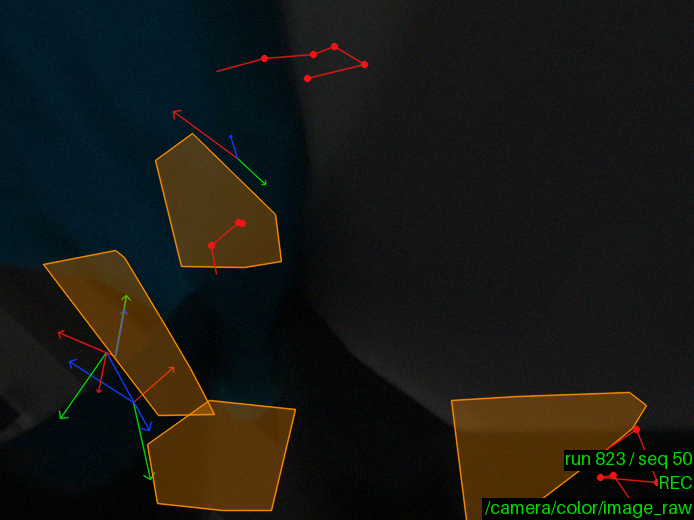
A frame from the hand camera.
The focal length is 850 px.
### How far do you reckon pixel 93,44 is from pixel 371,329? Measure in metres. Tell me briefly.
My estimate is 0.070 meters.

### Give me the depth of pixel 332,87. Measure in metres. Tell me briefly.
That's 0.117 meters.

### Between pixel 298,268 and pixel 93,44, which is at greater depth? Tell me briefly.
Pixel 298,268, it's more distant.

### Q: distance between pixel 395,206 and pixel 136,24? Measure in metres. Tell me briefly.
~0.047 meters

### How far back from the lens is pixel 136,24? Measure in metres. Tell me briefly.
0.124 meters from the camera.

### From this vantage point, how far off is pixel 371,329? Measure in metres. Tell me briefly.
It's roughly 0.156 meters from the lens.

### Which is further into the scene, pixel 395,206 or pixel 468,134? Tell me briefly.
Pixel 395,206 is further.

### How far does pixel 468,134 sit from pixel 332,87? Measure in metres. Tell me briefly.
About 0.022 meters apart.

